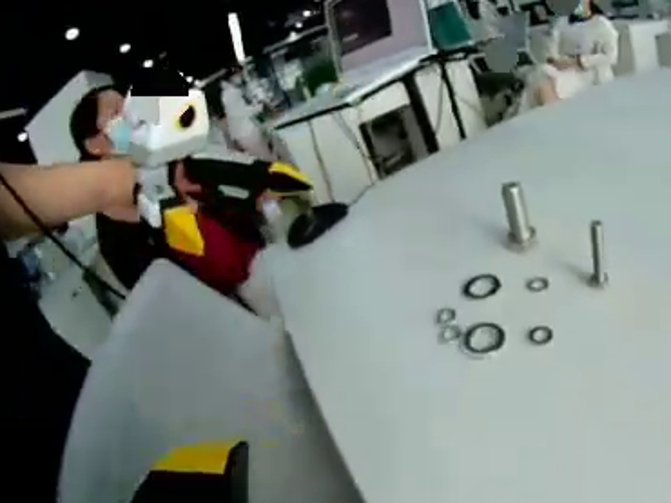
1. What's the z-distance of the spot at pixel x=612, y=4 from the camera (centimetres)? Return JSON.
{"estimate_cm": 250.2}
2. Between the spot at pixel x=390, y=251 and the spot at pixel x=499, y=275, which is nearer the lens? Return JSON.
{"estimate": "spot at pixel x=499, y=275"}
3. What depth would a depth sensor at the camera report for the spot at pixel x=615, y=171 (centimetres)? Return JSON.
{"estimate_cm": 40.4}
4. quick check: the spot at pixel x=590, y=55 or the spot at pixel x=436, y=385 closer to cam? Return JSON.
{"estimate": "spot at pixel x=436, y=385"}
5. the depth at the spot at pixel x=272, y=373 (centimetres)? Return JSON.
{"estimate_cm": 37.7}
